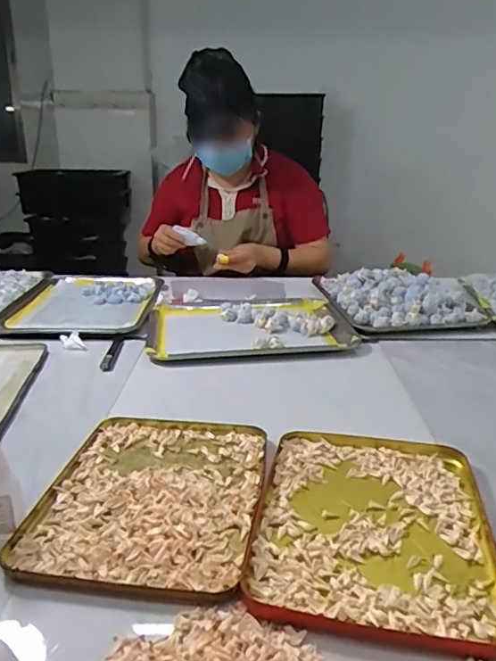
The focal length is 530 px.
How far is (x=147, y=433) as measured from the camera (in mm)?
624

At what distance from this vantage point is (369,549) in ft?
1.491

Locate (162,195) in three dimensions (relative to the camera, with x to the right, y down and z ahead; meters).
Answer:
(-0.225, -0.356, 1.401)

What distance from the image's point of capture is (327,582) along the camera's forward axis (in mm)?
418

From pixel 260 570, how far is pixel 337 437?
216mm

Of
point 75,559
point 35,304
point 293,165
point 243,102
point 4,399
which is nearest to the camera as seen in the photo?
point 75,559

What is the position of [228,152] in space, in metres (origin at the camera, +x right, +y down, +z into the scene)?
(-0.045, -0.414, 1.232)

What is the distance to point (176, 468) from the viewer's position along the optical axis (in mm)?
556

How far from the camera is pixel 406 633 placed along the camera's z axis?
0.371m

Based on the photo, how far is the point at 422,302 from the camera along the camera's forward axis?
963 millimetres

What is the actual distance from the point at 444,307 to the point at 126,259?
187.6 cm

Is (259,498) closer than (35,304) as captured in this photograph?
Yes

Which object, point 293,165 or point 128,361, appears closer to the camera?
point 128,361

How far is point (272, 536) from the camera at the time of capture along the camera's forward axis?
464 millimetres

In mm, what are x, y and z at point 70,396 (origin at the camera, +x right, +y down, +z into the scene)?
(-246, 91, 732)

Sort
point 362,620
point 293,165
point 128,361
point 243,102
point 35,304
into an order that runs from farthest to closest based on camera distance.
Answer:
point 293,165 → point 243,102 → point 35,304 → point 128,361 → point 362,620

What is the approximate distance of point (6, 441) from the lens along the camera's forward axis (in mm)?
623

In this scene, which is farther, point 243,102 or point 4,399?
point 243,102

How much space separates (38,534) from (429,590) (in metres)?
0.329

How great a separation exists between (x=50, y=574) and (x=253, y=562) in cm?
16.3

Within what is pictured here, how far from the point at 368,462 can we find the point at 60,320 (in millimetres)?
661

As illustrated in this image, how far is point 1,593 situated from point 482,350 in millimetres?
750

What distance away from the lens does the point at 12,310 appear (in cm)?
100.5
